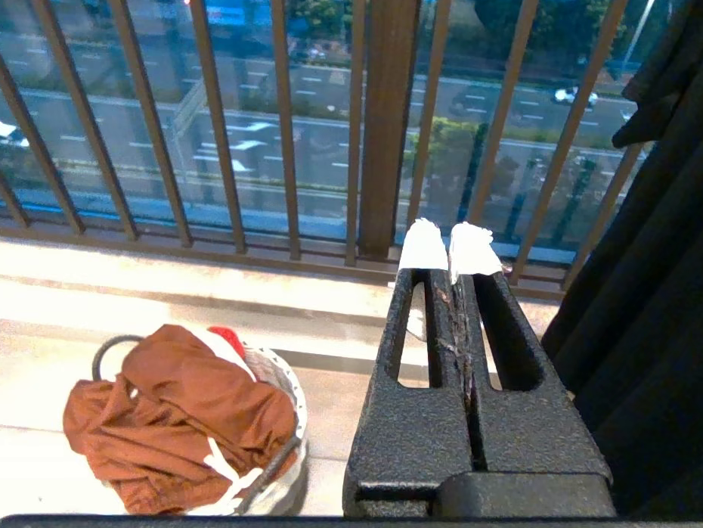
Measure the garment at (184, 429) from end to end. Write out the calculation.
Actual size ≈ 28.0 cm
Edge pixels: (130, 352), (227, 489)
Size in the image = √((227 - 130)² + (489 - 352)²) = 168 px
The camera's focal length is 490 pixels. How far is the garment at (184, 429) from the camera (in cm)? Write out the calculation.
Depth = focal length × actual size / size in the image = 490 × 28.0 / 168 = 81.7 cm
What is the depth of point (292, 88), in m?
0.879
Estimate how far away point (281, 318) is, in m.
1.164
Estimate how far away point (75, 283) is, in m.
1.137
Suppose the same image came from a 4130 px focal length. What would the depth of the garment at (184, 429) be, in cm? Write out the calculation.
Depth = focal length × actual size / size in the image = 4130 × 28.0 / 168 = 688.3 cm
